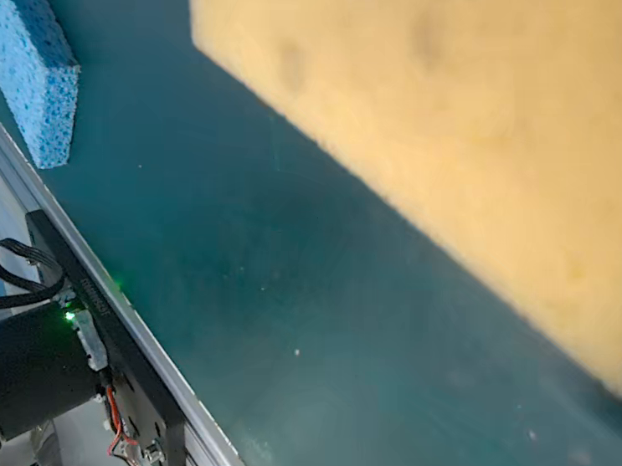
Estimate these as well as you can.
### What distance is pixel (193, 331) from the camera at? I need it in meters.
0.270 m

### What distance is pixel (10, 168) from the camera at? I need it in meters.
0.494 m

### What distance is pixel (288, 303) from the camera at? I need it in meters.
0.188 m

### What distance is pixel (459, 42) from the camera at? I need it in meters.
0.071 m

